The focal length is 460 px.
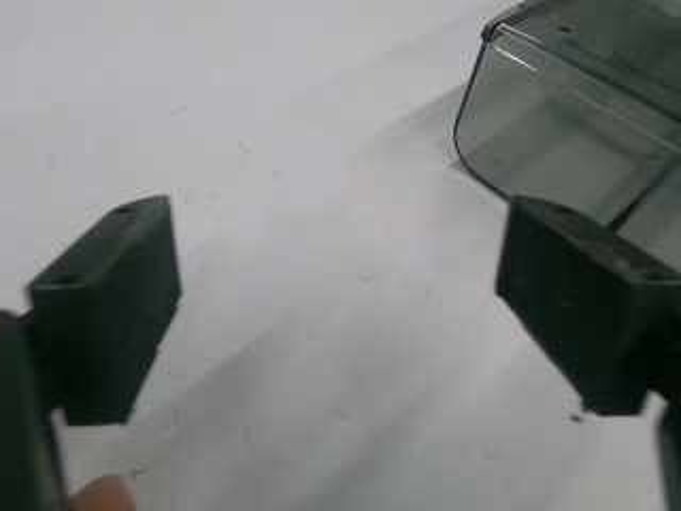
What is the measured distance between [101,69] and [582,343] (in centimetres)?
19.1

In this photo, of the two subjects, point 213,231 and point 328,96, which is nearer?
point 213,231

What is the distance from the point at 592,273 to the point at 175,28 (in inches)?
7.84

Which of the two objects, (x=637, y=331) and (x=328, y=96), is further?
(x=328, y=96)

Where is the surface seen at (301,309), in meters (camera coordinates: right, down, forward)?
(-0.011, 0.015, 0.127)

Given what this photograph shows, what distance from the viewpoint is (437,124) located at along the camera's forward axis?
0.602 ft

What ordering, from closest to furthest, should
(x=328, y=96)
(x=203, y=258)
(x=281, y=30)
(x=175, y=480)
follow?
(x=175, y=480) < (x=203, y=258) < (x=328, y=96) < (x=281, y=30)

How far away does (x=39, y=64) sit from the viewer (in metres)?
0.176

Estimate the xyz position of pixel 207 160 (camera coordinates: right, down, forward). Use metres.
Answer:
(-0.046, -0.032, 0.156)

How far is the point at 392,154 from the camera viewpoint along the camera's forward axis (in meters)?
0.170

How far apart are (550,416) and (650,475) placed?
0.025m

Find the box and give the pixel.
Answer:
(609,105)

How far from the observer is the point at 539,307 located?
9.4 cm

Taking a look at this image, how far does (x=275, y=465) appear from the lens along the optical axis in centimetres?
10.3

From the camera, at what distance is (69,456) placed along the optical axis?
3.85 inches

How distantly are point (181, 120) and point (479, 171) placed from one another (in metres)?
0.109

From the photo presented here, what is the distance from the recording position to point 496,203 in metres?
0.162

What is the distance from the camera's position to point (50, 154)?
0.149 metres
